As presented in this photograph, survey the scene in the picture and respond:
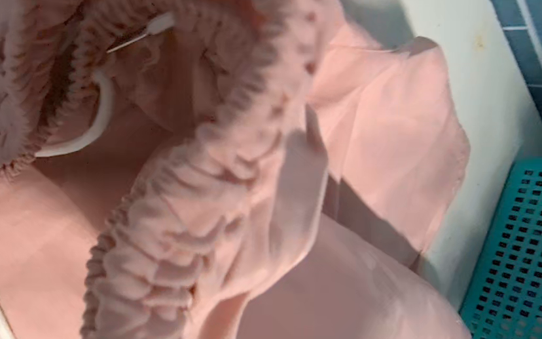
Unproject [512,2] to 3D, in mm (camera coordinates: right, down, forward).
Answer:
(229, -159, 550)

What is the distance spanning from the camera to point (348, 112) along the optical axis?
0.363 metres

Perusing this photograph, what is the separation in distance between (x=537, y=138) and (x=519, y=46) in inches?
7.55

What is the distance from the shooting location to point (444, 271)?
2.026ft

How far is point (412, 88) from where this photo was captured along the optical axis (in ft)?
1.305

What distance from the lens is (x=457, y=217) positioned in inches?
24.12

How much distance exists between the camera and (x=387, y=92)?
38.2cm

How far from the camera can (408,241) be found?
18.10 inches

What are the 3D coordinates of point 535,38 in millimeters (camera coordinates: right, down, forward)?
(269, -133, 598)

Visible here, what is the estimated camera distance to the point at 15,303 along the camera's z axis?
0.182 metres

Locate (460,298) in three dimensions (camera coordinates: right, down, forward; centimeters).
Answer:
(22.3, 15.3, 66.0)

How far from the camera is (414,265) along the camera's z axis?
482 mm

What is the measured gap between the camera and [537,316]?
1.958ft
